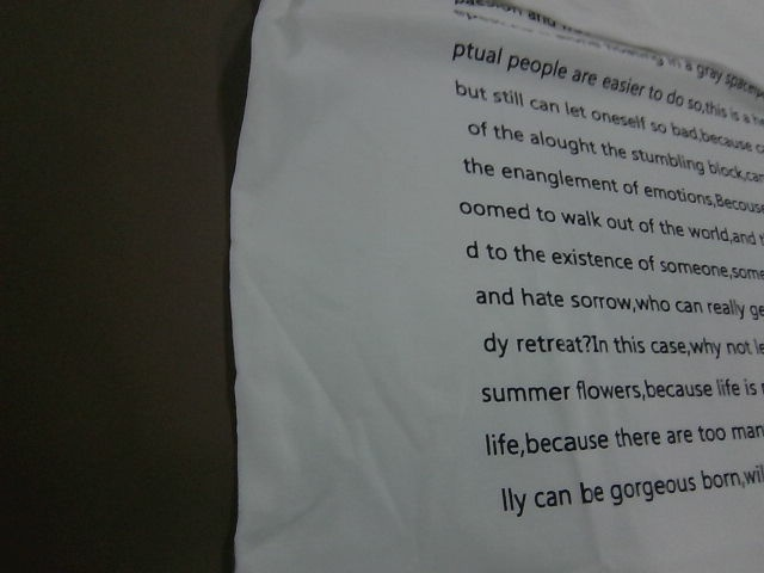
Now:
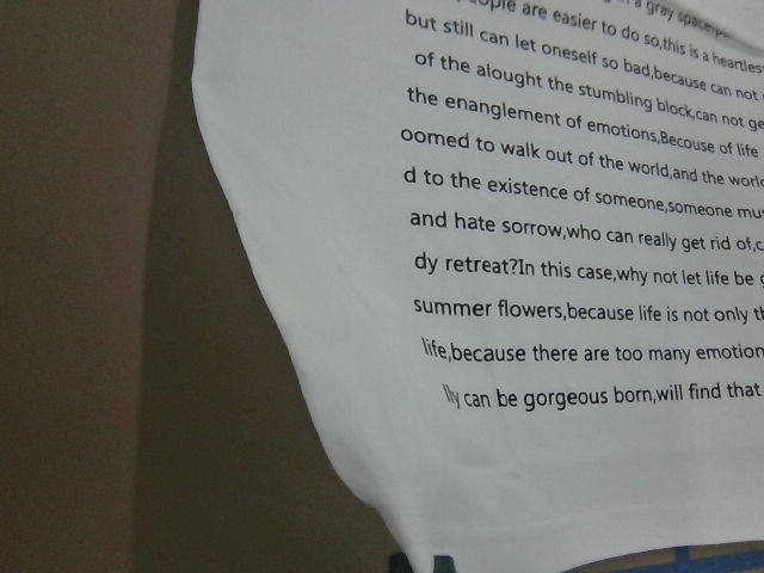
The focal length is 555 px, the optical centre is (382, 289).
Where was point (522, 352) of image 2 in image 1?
[604, 438]
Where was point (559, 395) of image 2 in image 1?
[646, 485]
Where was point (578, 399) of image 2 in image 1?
[666, 487]
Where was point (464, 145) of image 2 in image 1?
[525, 216]
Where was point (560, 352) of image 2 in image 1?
[642, 436]
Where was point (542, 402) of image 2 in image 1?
[630, 494]
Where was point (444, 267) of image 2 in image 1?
[516, 349]
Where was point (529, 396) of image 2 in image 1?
[616, 488]
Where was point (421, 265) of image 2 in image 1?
[491, 348]
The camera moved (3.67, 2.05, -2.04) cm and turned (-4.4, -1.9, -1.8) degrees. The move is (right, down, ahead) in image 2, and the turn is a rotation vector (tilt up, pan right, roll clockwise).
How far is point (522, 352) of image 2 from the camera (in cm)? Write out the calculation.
Same point in image 1: (604, 438)
Lens distortion: small
With the camera's turn undone = (604, 438) rotated by (4.4, 1.9, 1.8) degrees = (617, 402)
Disparity in x = 617 - 522 = 95 px
Pixels from centre = 617 - 382 = 235 px
Depth = (focal length * move right - pixels from centre * move ahead) / disparity = (555 * 3.67 - 235 * (-2.04)) / 95 = (2036.85 - (-479.4)) / 95 = 2516.25 / 95 = 26.5 cm
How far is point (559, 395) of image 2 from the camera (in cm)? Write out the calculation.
Same point in image 1: (646, 485)
Lens distortion: small
With the camera's turn undone = (646, 485) rotated by (4.4, 1.9, 1.8) degrees = (657, 449)
Disparity in x = 657 - 559 = 98 px
Pixels from centre = 657 - 382 = 275 px
Depth = (focal length * move right - pixels from centre * move ahead) / disparity = (555 * 3.67 - 275 * (-2.04)) / 98 = (2036.85 - (-561)) / 98 = 2597.85 / 98 = 26.5 cm
